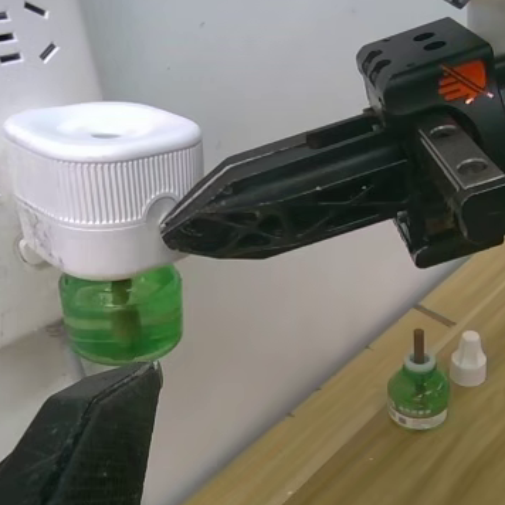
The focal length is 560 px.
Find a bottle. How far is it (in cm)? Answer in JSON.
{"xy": [419, 387], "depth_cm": 41.6}
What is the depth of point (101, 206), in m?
0.156
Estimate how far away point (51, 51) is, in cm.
20.3
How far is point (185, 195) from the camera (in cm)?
16.4
